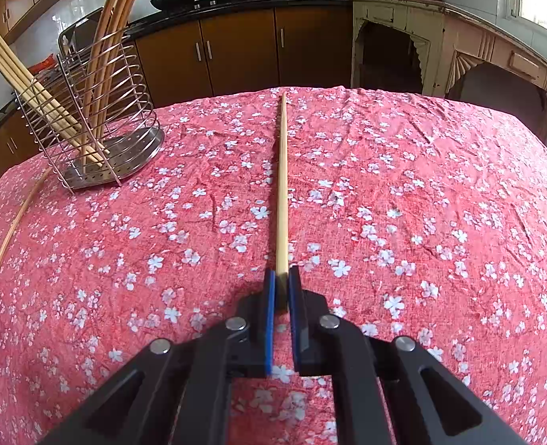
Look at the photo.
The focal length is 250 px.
Range to the spot at x=431, y=91?

18.8 in

So how far away from us is the spot at x=117, y=341 in this picture?

4.3 in

How far is the spot at x=156, y=327 from me, looking through this camera?

4.6 in

How far is the spot at x=239, y=368 from me, looking through this camera?

2.6 in

How much extra distance from the camera does the spot at x=257, y=12 have compared with the spot at x=461, y=264?

29.0 in

Distance of the spot at x=436, y=170 from the lens?

7.1 in

distance the spot at x=239, y=368 and the spot at x=431, y=91

27.9 in

